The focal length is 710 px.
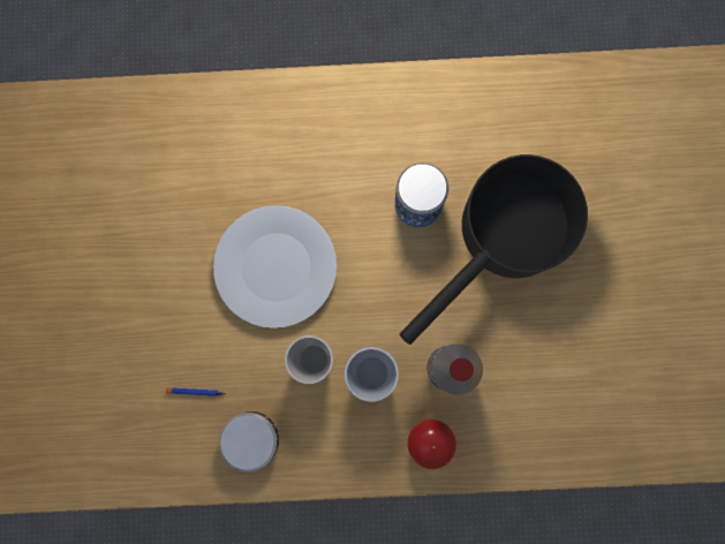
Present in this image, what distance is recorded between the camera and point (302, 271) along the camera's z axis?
1.094m

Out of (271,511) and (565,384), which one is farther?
(271,511)

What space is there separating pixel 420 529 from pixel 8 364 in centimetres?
103.3

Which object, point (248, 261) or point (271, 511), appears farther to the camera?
point (271, 511)

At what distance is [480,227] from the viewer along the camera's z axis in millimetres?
1097

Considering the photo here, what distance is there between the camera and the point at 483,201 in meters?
1.102

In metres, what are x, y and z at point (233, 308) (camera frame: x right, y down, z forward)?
(-0.195, 0.055, 1.076)

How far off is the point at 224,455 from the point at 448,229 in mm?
476

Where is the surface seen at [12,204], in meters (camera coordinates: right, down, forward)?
(-0.552, -0.106, 1.121)

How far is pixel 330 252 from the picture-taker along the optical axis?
108.4 cm

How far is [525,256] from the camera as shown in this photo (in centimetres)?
109.0

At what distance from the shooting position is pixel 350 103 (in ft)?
3.706

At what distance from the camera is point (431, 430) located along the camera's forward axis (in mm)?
1007

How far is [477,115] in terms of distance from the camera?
1122 millimetres

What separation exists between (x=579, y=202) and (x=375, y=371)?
0.389m

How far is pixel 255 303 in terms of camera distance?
3.560 ft

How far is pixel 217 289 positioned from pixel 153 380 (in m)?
0.167

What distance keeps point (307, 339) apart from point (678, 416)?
564 mm

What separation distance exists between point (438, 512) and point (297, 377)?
34.38 inches

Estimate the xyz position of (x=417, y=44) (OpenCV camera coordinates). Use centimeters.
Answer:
(14.4, -59.3, 185.4)
